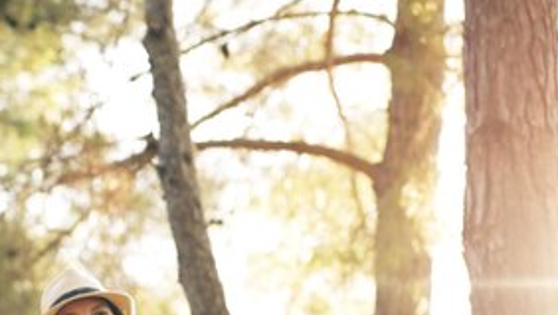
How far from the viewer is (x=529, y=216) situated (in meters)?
6.10

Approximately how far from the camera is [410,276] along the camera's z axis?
1006 cm

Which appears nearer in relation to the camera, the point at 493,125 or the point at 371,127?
the point at 493,125

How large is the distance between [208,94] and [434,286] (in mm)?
2372

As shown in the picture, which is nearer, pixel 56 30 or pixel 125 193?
pixel 125 193

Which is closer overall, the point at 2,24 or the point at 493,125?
the point at 493,125

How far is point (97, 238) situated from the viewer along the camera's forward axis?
1008 cm

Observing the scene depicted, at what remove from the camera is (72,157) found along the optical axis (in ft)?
33.5

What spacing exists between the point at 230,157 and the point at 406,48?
5.31 ft

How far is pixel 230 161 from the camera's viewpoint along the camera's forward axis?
11158 millimetres

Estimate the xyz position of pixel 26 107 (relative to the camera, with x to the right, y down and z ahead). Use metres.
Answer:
(-3.13, -0.62, 19.06)

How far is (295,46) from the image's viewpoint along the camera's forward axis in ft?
38.3

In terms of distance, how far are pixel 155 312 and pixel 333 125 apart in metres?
2.23

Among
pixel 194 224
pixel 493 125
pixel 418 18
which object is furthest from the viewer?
pixel 418 18

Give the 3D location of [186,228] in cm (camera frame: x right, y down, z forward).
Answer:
(-51, 40, 858)

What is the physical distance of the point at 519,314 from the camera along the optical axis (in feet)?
19.8

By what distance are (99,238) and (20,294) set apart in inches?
117

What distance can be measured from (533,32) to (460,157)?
436cm

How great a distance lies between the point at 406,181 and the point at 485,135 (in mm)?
4019

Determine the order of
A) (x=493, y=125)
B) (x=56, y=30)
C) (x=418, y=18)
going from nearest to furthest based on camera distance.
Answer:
(x=493, y=125)
(x=418, y=18)
(x=56, y=30)

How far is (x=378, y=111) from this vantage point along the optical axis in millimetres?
11694

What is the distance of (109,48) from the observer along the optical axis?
10.2 m

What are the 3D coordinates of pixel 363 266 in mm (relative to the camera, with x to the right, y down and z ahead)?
(612, 793, 11292)
